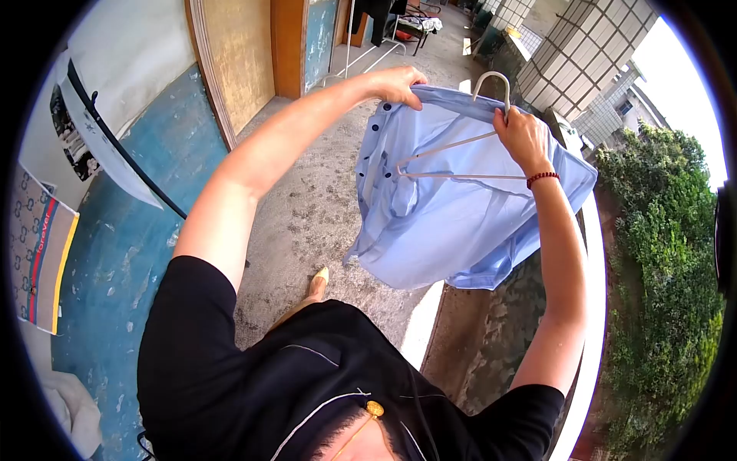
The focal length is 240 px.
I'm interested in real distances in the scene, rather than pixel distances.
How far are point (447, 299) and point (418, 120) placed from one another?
1341 millimetres

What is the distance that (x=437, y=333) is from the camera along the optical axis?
1.413 m

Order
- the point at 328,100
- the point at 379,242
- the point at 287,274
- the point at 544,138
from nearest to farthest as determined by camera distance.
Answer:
the point at 328,100 < the point at 544,138 < the point at 379,242 < the point at 287,274

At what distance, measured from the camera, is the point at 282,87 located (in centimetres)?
162.3

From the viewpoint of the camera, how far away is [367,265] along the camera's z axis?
0.836 meters

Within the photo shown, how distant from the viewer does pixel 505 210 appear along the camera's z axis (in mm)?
461

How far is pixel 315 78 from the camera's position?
5.883 ft

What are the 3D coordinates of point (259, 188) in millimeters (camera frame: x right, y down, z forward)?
(-123, -56, 234)

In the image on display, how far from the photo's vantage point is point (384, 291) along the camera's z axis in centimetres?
144.6

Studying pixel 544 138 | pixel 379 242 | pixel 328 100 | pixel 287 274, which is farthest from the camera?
pixel 287 274

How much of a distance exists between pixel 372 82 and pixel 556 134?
144.6 centimetres

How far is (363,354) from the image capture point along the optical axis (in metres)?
0.287

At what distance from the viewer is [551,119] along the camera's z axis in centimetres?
109.3

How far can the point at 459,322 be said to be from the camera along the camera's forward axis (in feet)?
4.814

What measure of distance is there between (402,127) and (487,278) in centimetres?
49.4

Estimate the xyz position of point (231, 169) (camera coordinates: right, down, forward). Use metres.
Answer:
(-0.139, -0.069, 0.196)

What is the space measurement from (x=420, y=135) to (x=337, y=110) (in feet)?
0.698

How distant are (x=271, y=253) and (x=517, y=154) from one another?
4.485 ft

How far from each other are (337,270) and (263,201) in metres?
0.663

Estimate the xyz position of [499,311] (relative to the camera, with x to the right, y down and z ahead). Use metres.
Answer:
(0.820, 0.470, 1.329)

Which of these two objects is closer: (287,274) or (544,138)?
(544,138)
